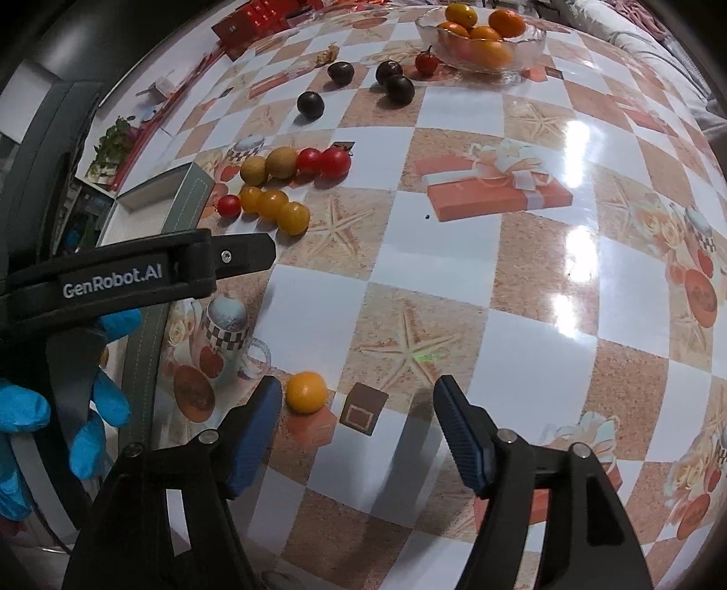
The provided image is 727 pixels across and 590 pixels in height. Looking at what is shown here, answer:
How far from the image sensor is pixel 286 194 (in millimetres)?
179

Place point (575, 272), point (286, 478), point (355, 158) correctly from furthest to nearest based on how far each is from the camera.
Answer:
1. point (355, 158)
2. point (286, 478)
3. point (575, 272)

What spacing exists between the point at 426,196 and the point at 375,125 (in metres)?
0.086

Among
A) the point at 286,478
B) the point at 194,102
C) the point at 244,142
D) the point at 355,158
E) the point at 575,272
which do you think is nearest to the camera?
the point at 575,272

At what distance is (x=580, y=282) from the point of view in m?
0.117

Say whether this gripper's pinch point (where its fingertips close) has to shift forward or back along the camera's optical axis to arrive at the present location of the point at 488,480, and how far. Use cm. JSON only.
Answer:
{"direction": "back", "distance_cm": 6.8}

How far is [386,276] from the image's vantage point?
0.153 m

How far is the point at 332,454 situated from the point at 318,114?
10.41 inches

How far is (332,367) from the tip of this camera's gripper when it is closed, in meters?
0.027

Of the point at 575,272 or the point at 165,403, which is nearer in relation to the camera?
the point at 575,272

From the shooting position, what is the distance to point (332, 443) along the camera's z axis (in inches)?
5.57

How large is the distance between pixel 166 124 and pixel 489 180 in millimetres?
2072

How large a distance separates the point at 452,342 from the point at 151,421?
0.844ft

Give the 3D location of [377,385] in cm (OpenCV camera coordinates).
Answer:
(1.1, 3.9, 14.2)

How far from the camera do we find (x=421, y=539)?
11.2cm

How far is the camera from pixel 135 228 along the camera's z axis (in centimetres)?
27.2

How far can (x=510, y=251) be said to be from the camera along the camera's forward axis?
0.440ft

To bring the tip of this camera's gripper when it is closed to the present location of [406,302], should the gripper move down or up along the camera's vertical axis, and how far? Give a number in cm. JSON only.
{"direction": "up", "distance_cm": 4.1}

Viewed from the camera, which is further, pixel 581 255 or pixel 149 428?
pixel 149 428

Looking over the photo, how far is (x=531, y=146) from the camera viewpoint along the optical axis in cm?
14.2

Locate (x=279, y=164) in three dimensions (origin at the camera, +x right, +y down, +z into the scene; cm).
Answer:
(-5.7, -10.6, 18.0)

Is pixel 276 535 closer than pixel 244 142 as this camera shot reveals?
Yes

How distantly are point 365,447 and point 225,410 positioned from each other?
0.101 metres

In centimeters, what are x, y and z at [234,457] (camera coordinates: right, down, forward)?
(-3.6, 4.3, 6.8)

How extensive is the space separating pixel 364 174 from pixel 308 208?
4.5cm

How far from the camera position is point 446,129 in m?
0.165

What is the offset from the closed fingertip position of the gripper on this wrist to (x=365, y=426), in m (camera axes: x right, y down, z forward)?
(0.003, 0.025, 0.009)
